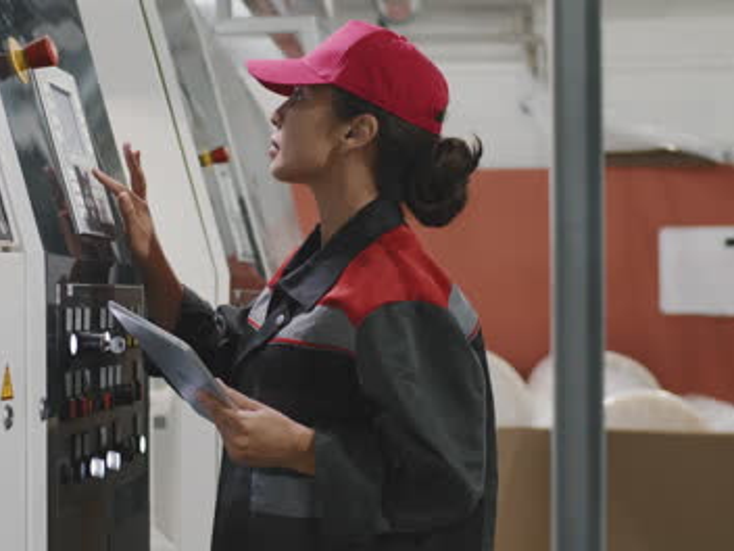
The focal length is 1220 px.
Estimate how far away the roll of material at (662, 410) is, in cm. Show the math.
Edge pixels: (604, 418), (704, 420)
Physical size: about 34.3 cm
Apparent size = sqrt((704 - 604)^2 + (420 - 418)^2) = 100 px
Depth = focal length * physical size / apparent size = 1220 * 34.3 / 100 = 418.5 cm
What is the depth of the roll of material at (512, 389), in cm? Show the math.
Edge pixels: (495, 353), (506, 428)
Physical size: about 34.3 cm
Apparent size = sqrt((506 - 495)^2 + (428 - 353)^2) = 76 px
Depth = focal length * physical size / apparent size = 1220 * 34.3 / 76 = 550.6 cm
